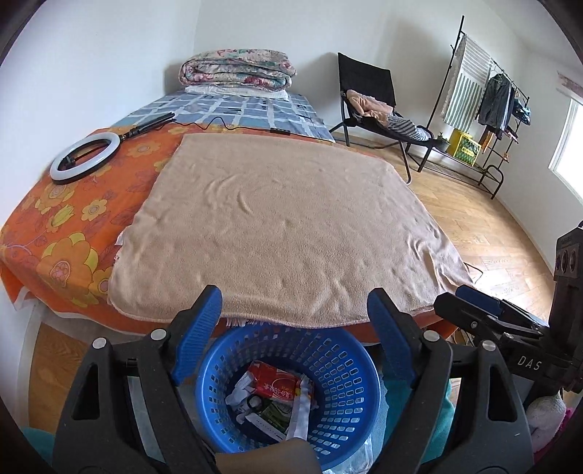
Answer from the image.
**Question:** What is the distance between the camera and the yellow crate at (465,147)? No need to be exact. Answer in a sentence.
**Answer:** The z-distance from the camera to the yellow crate at (465,147) is 159 centimetres.

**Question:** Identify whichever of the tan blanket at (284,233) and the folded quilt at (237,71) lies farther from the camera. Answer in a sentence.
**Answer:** Of the tan blanket at (284,233) and the folded quilt at (237,71), the more remote from the camera is the folded quilt.

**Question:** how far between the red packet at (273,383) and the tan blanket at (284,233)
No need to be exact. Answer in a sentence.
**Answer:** The red packet at (273,383) and the tan blanket at (284,233) sit about 30 centimetres from each other.

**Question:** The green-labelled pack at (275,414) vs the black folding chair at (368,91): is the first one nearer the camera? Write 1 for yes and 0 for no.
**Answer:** 1

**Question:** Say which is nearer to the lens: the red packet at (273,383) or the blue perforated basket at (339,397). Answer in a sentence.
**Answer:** Of the red packet at (273,383) and the blue perforated basket at (339,397), the camera is closer to the blue perforated basket.

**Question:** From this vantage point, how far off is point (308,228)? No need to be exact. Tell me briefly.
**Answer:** Point (308,228) sits 37 centimetres from the camera.

